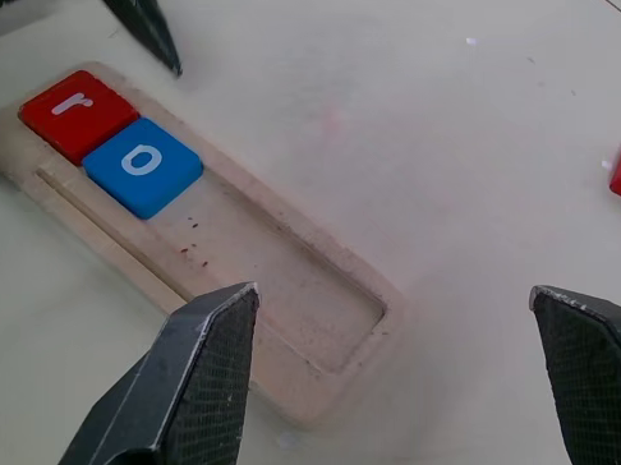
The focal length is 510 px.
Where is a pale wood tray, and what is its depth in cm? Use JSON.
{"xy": [331, 312], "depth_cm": 17.3}
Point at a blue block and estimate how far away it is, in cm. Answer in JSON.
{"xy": [145, 167], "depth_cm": 18.6}
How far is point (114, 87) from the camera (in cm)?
20.7
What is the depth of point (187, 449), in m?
0.064
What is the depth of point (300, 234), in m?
0.184
